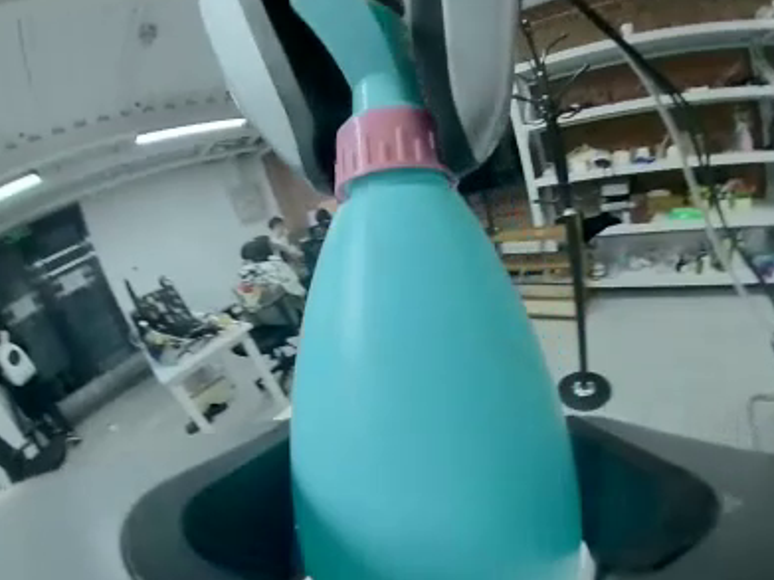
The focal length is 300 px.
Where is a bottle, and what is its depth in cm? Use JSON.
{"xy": [432, 424], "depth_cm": 4.8}
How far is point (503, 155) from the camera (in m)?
2.627
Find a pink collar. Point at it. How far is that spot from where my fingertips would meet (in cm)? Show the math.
Where the fingertips would meet: at (449, 411), depth ≈ 11.0 cm
Pink collar: at (390, 139), depth ≈ 6.3 cm
Forward = object depth − fingertip depth = 6.3 − 11.0 = -4.7 cm
Right of the fingertips ≈ -1.7 cm
Down from the fingertips ≈ -8.4 cm
Straight-line distance = √(forward² + right² + down²) = √((-4.7)² + (-1.7)² + (-8.4)²) = 9.8 cm
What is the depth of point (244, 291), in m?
2.434
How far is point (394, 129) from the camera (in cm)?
6.3
